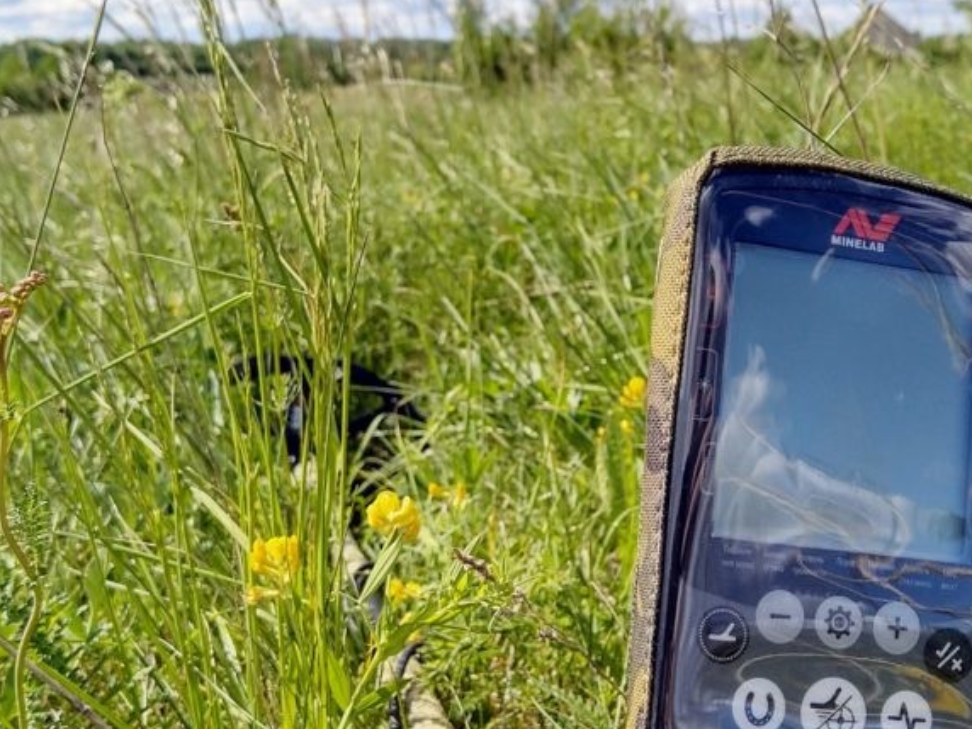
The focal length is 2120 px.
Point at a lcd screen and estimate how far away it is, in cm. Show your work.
Pixel: (848, 406)
Edge pixels: (814, 254), (875, 553)
Size in pixels = √((875 - 814)² + (553 - 254)²) = 305 px
Real size ≈ 7.5 cm
Depth = focal length × real size / size in pixels = 2120 × 7.5 / 305 = 52.1 cm
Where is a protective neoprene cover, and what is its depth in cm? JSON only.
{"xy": [785, 592], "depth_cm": 51.4}
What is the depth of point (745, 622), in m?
0.51
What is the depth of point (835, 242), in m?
0.52
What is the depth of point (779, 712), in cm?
50.9
